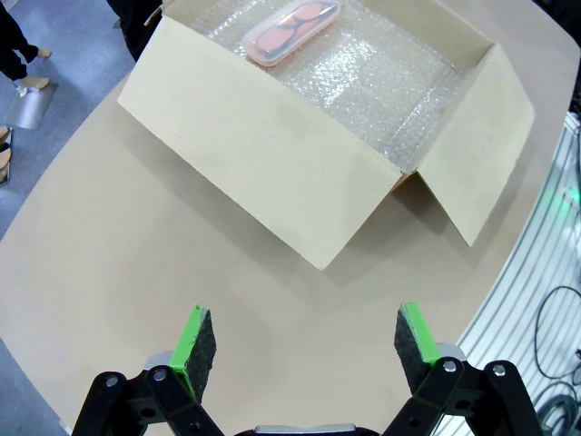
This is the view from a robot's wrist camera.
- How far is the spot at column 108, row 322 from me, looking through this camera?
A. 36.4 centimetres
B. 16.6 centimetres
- A
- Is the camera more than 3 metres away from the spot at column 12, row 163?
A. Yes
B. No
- B
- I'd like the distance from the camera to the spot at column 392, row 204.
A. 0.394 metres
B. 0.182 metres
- A
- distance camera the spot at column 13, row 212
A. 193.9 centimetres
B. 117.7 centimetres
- B
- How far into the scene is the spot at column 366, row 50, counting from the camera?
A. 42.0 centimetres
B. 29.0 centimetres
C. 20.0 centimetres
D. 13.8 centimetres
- A
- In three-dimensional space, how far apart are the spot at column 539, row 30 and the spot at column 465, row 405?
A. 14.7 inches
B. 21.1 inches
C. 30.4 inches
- C
